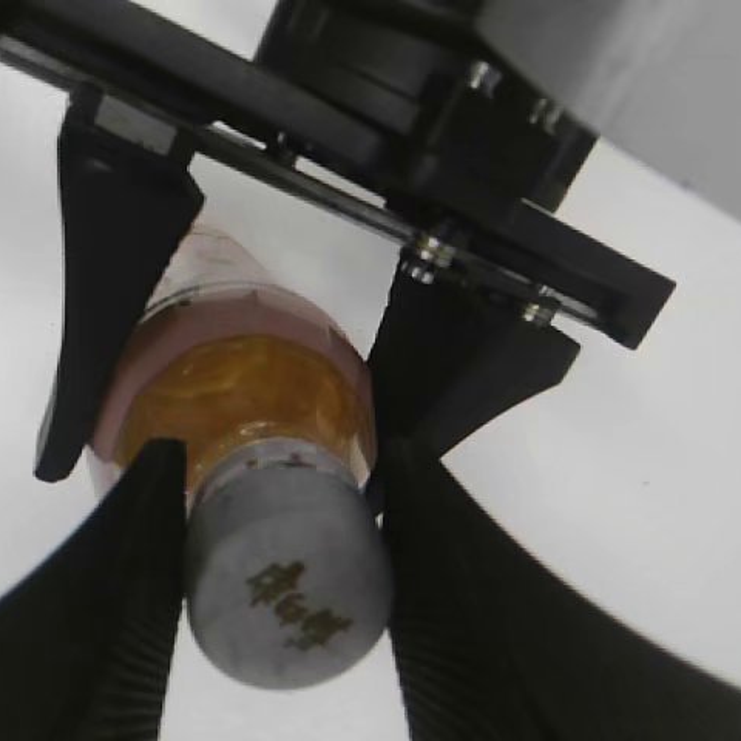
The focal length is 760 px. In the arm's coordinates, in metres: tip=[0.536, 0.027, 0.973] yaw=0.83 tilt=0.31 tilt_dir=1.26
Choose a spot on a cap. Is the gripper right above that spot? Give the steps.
Cap: at (286, 559)
Going straight down, the gripper lands at: (287, 500)
Error right in the image ≈ -0.006 m
Error up in the image ≈ 0.002 m
Image right, in the arm's axes = (cos(yaw), sin(yaw)) = (cos(0.83), sin(0.83)) = (0.675, 0.738)
Image up, in the arm's axes = (-sin(yaw), cos(yaw)) = (-0.738, 0.675)
Move = error right × image right + error up × image up = -0.006 × (0.675, 0.738) + 0.002 × (-0.738, 0.675) = (-0.006, -0.003) m
Target = tip + move = (0.536, 0.027) + (-0.006, -0.003) = (0.530, 0.024) m
Length of the move = √((-0.006)² + (-0.003)²) = 0.007 m
Lined up (within 0.02 m)? 0.007 < 0.02, so yes
